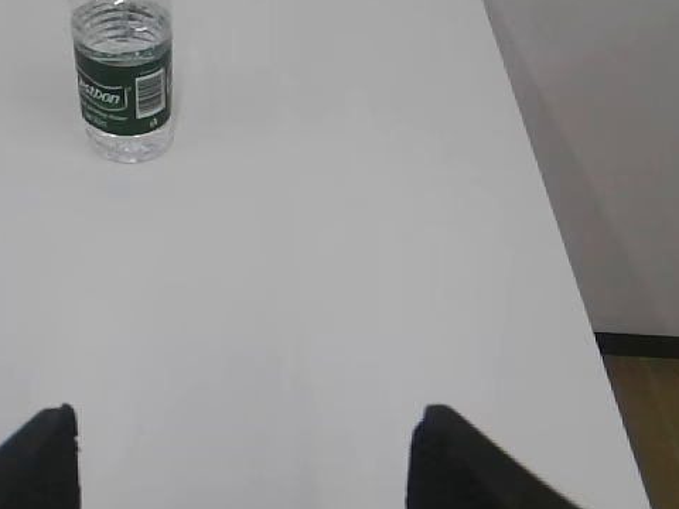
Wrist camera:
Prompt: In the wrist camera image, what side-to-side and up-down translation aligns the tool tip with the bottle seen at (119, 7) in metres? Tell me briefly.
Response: Go 0.062 m left and 0.053 m up.

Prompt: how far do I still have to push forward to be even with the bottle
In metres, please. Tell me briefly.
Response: It's 0.329 m.

